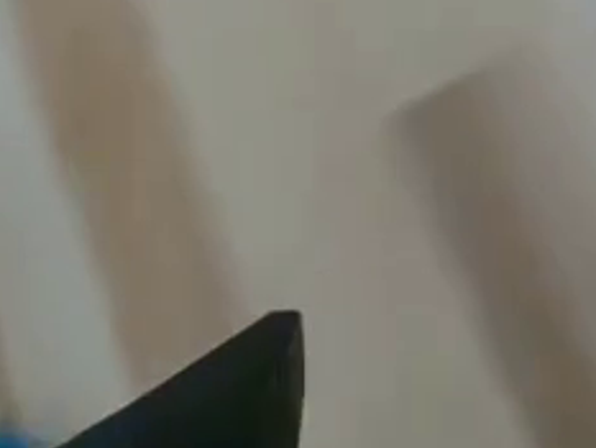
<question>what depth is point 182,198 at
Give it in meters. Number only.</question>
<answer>0.217</answer>
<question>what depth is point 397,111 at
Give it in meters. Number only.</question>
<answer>0.193</answer>
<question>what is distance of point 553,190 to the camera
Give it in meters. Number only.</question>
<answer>0.175</answer>
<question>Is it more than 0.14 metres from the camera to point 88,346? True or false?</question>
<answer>True.</answer>
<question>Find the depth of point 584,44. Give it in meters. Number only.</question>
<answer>0.175</answer>
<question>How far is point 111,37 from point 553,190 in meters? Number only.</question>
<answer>0.127</answer>
